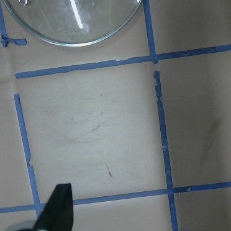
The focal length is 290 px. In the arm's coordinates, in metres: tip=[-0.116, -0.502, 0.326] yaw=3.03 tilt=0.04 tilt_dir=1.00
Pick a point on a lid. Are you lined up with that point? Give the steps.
Lid: pixel (79, 5)
Spot straight below the gripper: (146, 93)
Gap right in the picture ≈ -0.107 m
Gap up in the picture ≈ 0.146 m
Picture right, in the arm's axes = (cos(yaw), sin(yaw)) = (cos(3.03), sin(3.03)) = (-0.994, 0.111)
Picture up, in the arm's axes = (-sin(yaw), cos(yaw)) = (-0.111, -0.994)
Move = gap right * picture right + gap up * picture up = -0.107 * (-0.994, 0.111) + 0.146 * (-0.111, -0.994) = (0.090, -0.157) m
New position = tip + move = (-0.116, -0.502) + (0.090, -0.157) = (-0.026, -0.659) m
Distance to move = sqrt(0.090^2 + (-0.157)^2) = 0.181 m
Lined up (within 0.02 m)? 0.181 >= 0.02, so no
